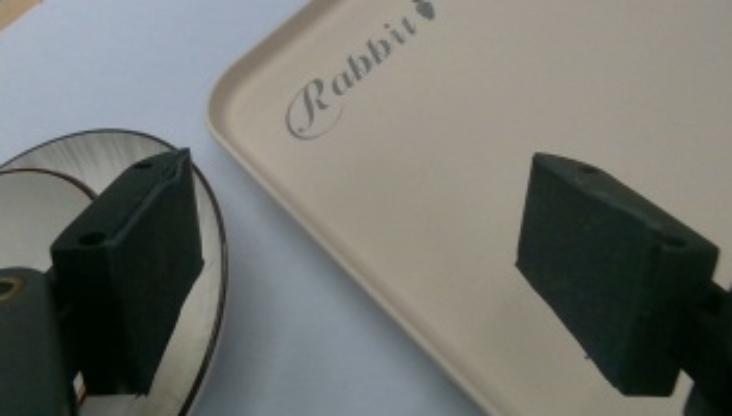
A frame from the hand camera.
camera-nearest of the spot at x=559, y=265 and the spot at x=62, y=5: The spot at x=559, y=265
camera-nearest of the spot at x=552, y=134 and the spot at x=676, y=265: The spot at x=676, y=265
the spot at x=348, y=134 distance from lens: 24.0 cm
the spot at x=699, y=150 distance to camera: 19.7 cm
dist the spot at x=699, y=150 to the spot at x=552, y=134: 5.0 cm
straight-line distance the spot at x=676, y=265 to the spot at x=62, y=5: 43.5 cm
